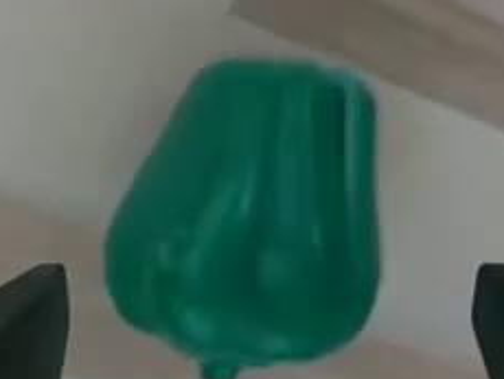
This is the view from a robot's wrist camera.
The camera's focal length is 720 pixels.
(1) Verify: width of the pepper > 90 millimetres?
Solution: no
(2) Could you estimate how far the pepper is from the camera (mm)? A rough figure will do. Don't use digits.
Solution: one hundred eleven millimetres
